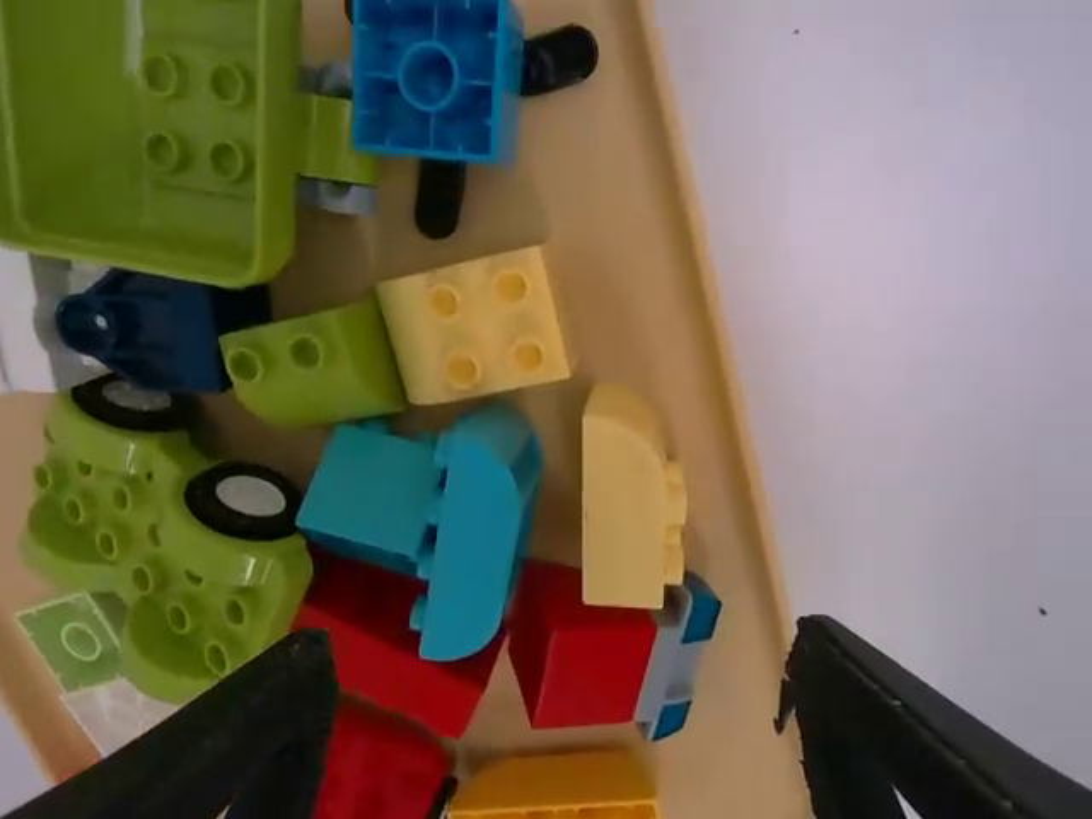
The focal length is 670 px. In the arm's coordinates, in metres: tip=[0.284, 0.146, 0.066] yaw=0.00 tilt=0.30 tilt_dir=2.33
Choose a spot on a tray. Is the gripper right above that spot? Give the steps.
Tray: pixel (621, 220)
Spot straight below the gripper: (619, 501)
Gap right in the image ~ -0.004 m
Gap up in the image ~ 0.063 m
Image right, in the arm's axes = (cos(yaw), sin(yaw)) = (cos(0.00), sin(0.00)) = (1.000, 0.000)
Image up, in the arm's axes = (-sin(yaw), cos(yaw)) = (0.000, 1.000)
Move = gap right * image right + gap up * image up = -0.004 * (1.000, 0.000) + 0.063 * (0.000, 1.000) = (-0.004, 0.063) m
New position = tip + move = (0.284, 0.146) + (-0.004, 0.063) = (0.280, 0.209) m
Distance to move = sqrt((-0.004)**2 + 0.063**2) = 0.063 m
Lined up (within 0.02 m)? 0.063 >= 0.02, so no
